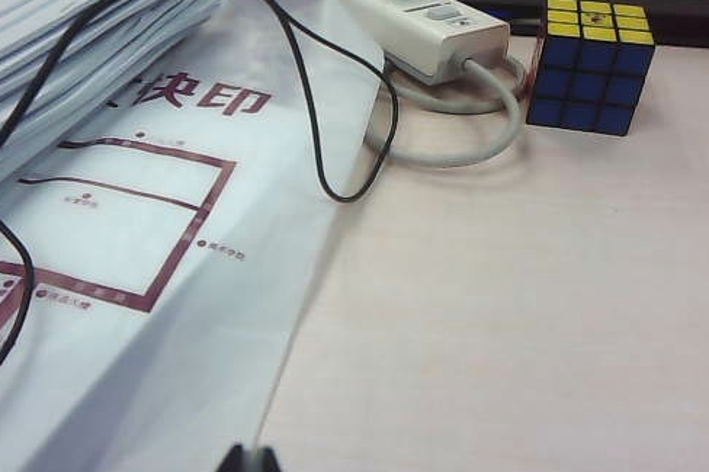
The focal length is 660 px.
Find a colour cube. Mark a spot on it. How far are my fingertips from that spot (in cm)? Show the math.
Where the fingertips would meet: pixel (251, 457), depth ~ 9.5 cm
Colour cube: pixel (596, 47), depth ~ 36.2 cm
Ahead = object depth - fingertip depth = 36.2 - 9.5 = 26.7 cm
Right of the fingertips ~ 16.3 cm
Down from the fingertips ~ -11.8 cm
Straight-line distance = sqrt(ahead**2 + right**2 + down**2) = sqrt(26.7**2 + 16.3**2 + (-11.8)**2) = 33.4 cm
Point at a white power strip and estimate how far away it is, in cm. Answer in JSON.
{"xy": [427, 32], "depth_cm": 40.4}
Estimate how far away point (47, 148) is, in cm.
31.4
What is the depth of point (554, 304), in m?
0.283
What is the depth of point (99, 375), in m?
0.226
